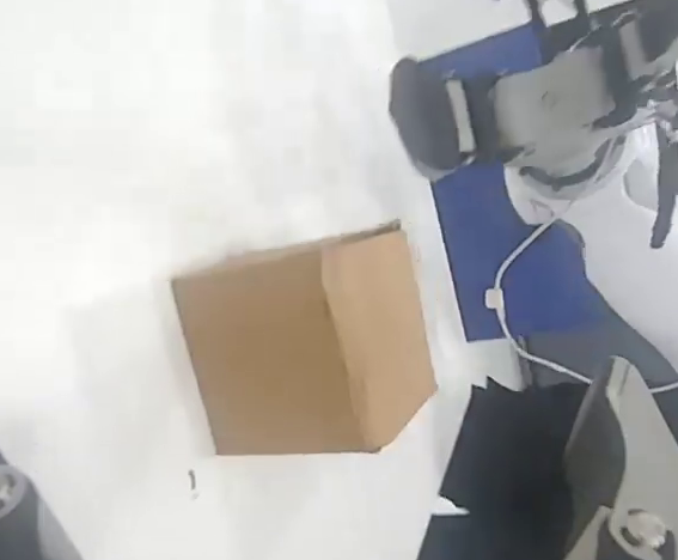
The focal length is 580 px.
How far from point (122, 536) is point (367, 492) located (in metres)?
0.220

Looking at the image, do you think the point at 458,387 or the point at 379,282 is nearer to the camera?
the point at 379,282

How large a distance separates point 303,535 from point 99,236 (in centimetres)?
19.2

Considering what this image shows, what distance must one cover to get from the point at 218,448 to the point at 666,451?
0.194 metres

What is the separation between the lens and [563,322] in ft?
2.642

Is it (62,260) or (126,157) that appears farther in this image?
(126,157)

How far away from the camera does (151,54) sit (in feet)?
0.867

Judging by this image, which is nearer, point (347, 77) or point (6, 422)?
point (6, 422)

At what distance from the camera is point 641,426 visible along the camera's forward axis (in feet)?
0.339

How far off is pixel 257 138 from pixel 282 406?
17.0cm

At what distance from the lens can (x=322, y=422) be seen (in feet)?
0.757

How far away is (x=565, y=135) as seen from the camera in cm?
32.2

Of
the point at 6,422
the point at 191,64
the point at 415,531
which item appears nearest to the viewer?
the point at 6,422

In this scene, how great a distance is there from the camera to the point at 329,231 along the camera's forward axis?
1.335 feet

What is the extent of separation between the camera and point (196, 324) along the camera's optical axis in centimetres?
24.3

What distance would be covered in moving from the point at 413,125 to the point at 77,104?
154 millimetres

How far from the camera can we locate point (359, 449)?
22.8cm

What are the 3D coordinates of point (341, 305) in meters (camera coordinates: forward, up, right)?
(0.225, -0.010, 0.001)

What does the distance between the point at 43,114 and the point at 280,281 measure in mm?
103

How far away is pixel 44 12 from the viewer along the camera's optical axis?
21.2 centimetres

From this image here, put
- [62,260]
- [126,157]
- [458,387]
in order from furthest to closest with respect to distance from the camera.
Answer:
[458,387]
[126,157]
[62,260]

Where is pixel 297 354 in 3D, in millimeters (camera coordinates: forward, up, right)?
(228, -30, -17)

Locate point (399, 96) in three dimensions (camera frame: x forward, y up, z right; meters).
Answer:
(0.289, 0.089, 0.030)
